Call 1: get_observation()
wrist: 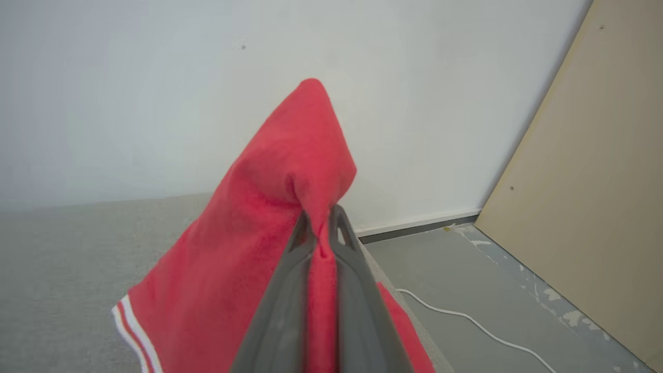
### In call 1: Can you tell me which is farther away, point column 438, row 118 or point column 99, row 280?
Farther: point column 438, row 118

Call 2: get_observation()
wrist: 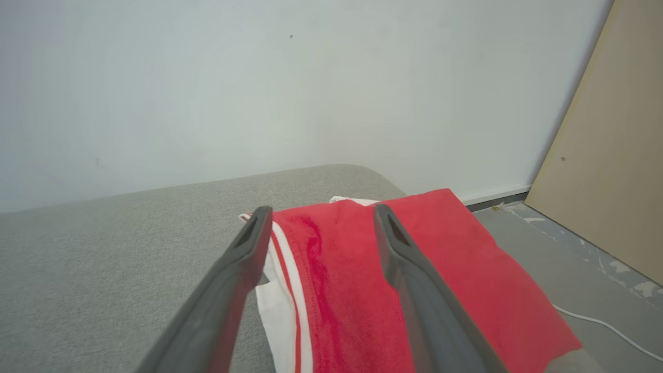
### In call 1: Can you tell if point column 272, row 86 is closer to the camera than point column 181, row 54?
no

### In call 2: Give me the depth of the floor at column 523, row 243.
I'd say 79.9 cm.

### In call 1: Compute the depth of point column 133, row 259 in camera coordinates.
26.1 cm.

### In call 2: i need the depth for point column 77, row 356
Maybe 16.2 cm.

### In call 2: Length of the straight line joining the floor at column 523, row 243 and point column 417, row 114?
That's roughly 55.3 cm.

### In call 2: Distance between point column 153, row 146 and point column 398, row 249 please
56.3 cm

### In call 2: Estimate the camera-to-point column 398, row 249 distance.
About 8.6 cm.

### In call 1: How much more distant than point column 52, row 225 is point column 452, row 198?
Roughly 60.6 cm farther from the camera.

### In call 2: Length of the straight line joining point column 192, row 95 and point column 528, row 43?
They're about 81.8 cm apart.

